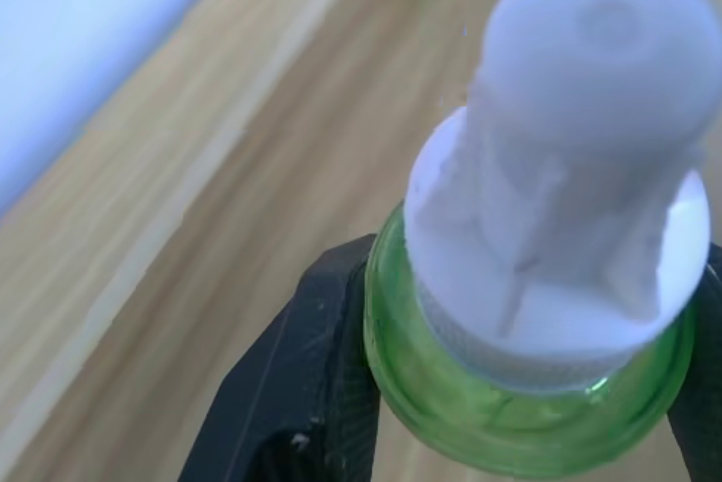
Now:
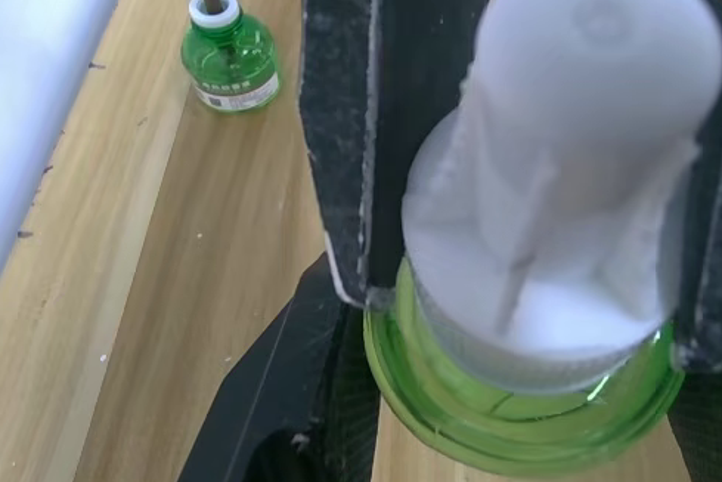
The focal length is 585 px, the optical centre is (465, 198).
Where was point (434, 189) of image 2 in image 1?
moved
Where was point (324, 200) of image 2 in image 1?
moved
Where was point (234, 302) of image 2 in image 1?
[353, 140]
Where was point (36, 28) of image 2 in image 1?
out of view
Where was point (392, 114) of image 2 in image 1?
moved
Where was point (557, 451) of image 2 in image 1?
moved
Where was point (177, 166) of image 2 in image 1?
[336, 8]
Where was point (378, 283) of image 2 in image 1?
on the gripper
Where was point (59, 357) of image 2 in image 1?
[178, 132]
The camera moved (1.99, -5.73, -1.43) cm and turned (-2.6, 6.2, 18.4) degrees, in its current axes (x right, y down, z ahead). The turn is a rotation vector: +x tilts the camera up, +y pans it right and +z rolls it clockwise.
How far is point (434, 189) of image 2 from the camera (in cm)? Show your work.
Same point in image 1: it moved, so can't triangulate
Estimated depth ~ 5.7 cm
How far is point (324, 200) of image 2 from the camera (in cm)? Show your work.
Same point in image 1: it moved, so can't triangulate
Estimated depth ~ 5.7 cm
